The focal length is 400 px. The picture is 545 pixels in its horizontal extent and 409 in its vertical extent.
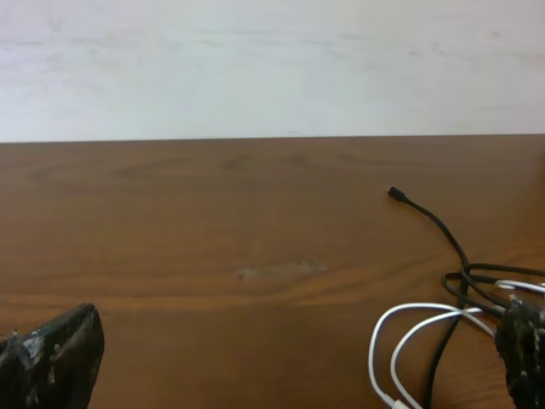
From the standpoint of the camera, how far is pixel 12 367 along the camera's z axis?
0.233 ft

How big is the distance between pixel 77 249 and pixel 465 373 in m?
0.351

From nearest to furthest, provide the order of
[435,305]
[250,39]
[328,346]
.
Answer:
[328,346], [435,305], [250,39]

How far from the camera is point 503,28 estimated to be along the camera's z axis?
1.829 ft

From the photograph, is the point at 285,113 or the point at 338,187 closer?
the point at 338,187

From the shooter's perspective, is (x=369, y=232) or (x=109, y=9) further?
(x=109, y=9)

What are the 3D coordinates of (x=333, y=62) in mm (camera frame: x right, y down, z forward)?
(89, -206, 564)

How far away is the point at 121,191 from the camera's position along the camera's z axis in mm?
478

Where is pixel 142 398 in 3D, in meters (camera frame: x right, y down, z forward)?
(-0.083, 0.125, 0.259)

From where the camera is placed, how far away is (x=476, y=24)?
55.2 centimetres

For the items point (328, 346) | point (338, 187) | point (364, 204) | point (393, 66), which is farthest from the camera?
point (393, 66)

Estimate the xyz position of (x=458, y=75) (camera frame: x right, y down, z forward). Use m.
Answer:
(0.288, -0.199, 0.589)

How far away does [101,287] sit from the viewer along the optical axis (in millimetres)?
343

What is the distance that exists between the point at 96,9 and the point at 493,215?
0.549m

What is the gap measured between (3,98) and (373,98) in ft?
1.729

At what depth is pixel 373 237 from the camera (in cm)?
40.6

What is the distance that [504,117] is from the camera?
63.2 cm

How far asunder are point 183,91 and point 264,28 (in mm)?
144

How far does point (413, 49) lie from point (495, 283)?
0.370 meters

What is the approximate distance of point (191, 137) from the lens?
1.993 ft

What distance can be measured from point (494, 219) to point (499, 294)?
130 millimetres

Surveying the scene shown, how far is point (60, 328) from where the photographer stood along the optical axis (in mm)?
84

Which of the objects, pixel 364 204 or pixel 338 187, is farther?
pixel 338 187
